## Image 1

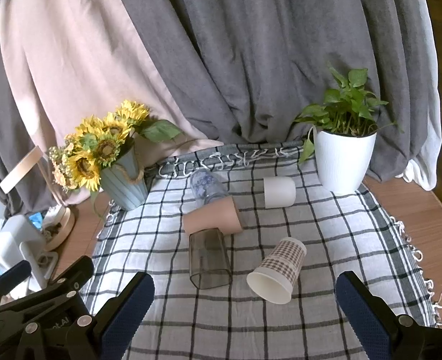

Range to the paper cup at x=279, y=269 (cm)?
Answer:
27.8 cm.
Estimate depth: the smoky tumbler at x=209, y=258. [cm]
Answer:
33.8 cm.
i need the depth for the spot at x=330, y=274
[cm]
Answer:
30.7 cm.
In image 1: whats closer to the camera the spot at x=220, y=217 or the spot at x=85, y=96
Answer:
The spot at x=220, y=217.
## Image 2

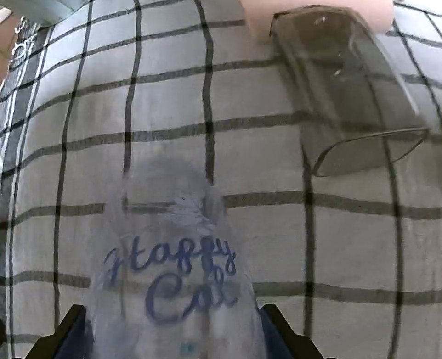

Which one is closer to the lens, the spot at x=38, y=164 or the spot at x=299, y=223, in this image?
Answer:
The spot at x=299, y=223.
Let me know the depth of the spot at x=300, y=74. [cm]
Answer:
14.0 cm.
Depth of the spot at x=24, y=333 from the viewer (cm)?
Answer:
16.6 cm.
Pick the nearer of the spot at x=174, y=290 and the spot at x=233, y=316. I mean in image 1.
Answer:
The spot at x=233, y=316.
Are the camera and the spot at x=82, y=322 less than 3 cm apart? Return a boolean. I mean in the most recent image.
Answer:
False
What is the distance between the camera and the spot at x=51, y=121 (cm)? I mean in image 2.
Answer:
21.8 cm.
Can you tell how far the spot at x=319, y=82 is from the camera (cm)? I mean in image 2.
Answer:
13.4 cm.
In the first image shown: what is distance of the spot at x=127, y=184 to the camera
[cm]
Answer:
53.3 cm.
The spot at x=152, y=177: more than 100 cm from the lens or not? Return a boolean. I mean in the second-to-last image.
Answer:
False
